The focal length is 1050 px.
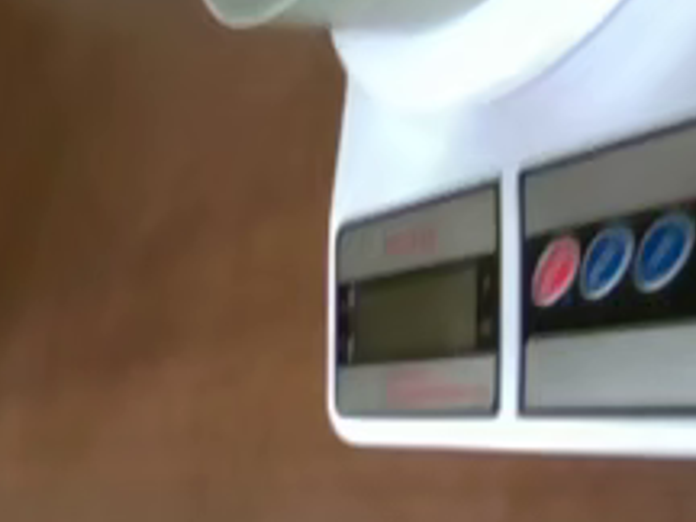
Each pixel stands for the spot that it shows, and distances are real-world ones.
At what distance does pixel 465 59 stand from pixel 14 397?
1.538 ft

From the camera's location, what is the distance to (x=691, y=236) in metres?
0.212

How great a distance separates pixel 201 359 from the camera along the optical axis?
0.420 metres

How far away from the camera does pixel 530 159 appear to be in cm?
25.0

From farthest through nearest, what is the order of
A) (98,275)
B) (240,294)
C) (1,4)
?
(1,4) → (98,275) → (240,294)

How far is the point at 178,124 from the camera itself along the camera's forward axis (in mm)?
495

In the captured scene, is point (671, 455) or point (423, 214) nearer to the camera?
point (671, 455)

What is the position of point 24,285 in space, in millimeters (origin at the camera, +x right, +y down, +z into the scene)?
(-213, 15, 668)

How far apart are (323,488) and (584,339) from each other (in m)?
0.123

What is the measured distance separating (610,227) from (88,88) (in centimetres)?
47.1

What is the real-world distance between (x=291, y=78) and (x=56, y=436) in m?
0.254

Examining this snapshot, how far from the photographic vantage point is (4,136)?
2.650 ft

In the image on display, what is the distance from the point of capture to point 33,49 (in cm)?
79.1

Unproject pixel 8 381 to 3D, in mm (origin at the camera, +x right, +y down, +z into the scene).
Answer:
(-219, 78, 650)

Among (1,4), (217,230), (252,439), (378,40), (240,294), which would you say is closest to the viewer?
(378,40)

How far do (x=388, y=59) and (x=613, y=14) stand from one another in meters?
0.062

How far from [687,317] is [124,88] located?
42.1 cm

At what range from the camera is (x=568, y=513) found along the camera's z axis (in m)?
0.246

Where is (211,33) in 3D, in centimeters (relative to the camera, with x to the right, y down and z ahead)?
(-6.4, -10.4, 48.4)

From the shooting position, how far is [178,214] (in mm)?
472

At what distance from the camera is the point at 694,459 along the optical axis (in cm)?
21.1
